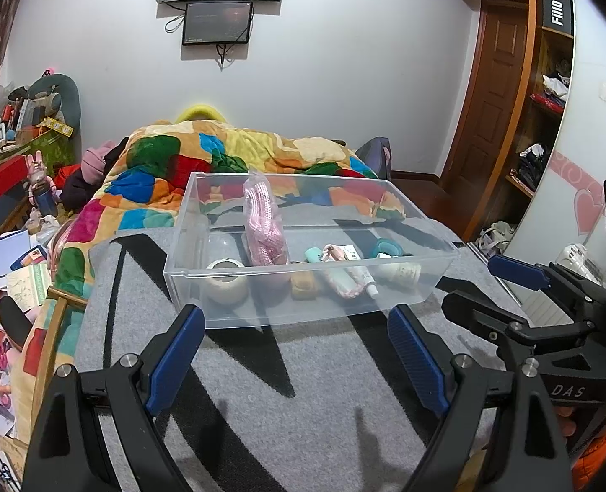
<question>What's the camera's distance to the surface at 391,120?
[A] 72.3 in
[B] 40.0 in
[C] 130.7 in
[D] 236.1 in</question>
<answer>[A] 72.3 in</answer>
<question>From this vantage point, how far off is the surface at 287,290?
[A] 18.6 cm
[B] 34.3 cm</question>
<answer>[A] 18.6 cm</answer>
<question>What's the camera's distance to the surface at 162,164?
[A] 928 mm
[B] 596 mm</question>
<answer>[B] 596 mm</answer>
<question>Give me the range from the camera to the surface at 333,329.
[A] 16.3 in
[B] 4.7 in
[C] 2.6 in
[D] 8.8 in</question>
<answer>[D] 8.8 in</answer>
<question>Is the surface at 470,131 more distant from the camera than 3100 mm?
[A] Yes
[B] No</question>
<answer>[B] No</answer>
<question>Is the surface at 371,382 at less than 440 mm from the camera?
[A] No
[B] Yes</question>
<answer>[B] Yes</answer>
